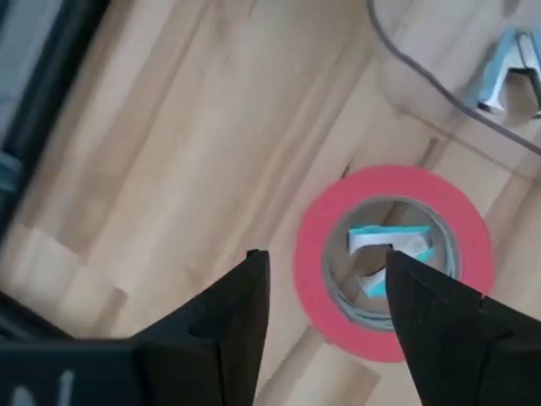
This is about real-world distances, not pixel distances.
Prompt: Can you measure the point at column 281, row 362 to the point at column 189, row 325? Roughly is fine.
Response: It's about 208 millimetres.

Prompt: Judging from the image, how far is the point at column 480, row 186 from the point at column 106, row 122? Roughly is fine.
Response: Close to 256 millimetres.

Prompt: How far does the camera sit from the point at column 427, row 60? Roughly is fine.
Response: Maybe 221 millimetres.

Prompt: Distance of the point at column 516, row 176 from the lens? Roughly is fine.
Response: Maybe 214 millimetres.

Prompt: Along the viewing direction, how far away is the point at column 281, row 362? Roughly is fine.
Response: I'd estimate 251 millimetres.

